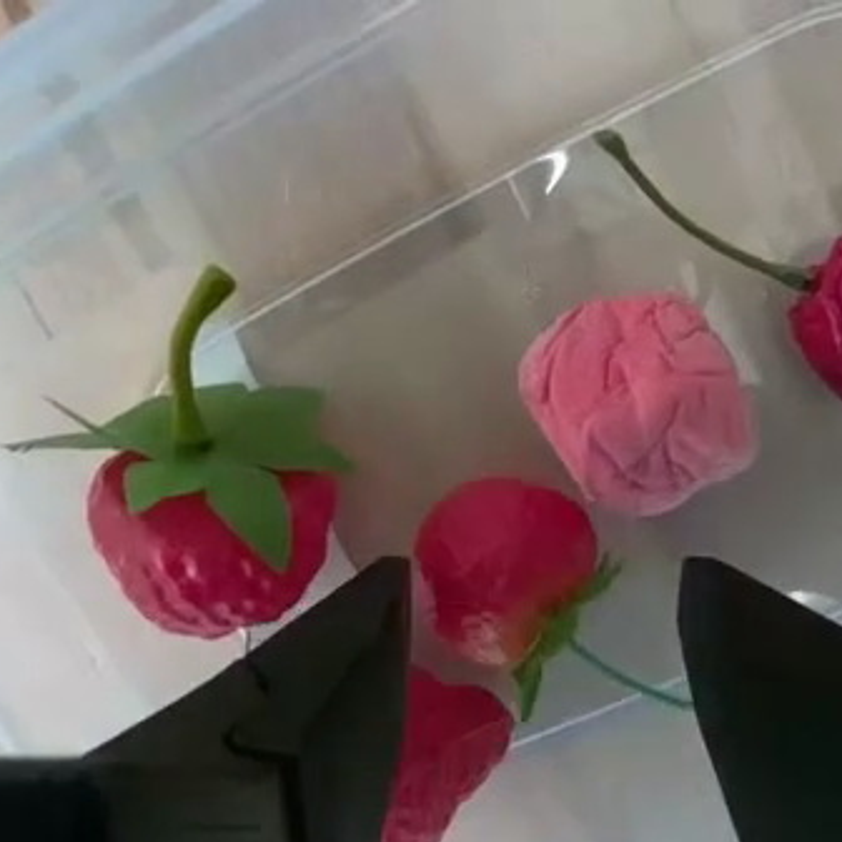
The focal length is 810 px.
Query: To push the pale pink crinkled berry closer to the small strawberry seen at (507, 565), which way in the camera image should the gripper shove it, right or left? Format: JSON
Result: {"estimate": "left"}
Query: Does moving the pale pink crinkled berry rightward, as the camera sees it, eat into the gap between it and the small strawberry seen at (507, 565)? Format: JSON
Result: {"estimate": "no"}
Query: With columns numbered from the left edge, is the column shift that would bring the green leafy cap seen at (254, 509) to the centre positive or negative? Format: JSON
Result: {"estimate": "positive"}
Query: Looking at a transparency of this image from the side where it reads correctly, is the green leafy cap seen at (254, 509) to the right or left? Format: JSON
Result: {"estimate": "left"}
